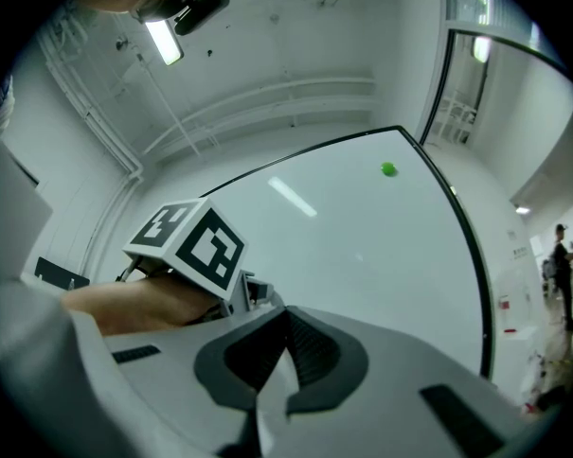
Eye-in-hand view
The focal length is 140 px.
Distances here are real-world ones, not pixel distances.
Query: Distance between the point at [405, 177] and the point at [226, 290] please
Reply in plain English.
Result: The vector from the point at [405, 177] to the point at [226, 290] has a length of 13.2 in.
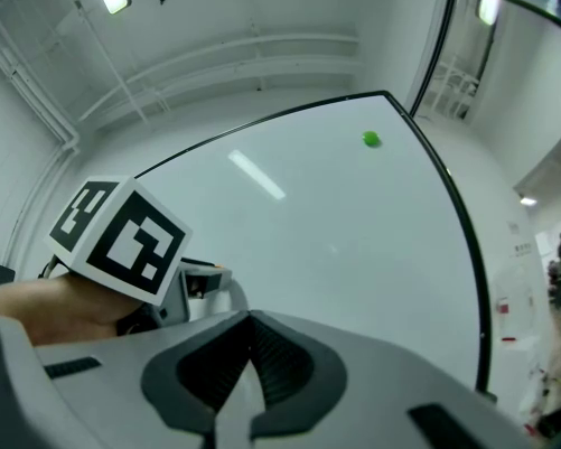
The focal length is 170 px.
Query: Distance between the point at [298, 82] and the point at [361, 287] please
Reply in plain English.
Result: The vector from the point at [298, 82] to the point at [361, 287] has a length of 93.4 in.
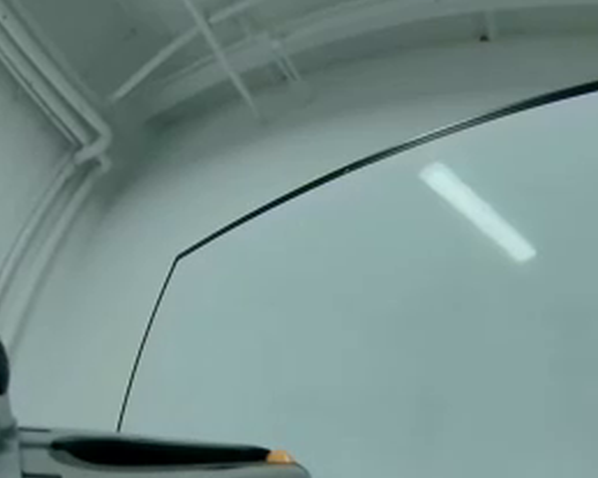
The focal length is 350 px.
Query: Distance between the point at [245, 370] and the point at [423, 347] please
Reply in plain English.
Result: The vector from the point at [245, 370] to the point at [423, 347] has a length of 10.5 in.
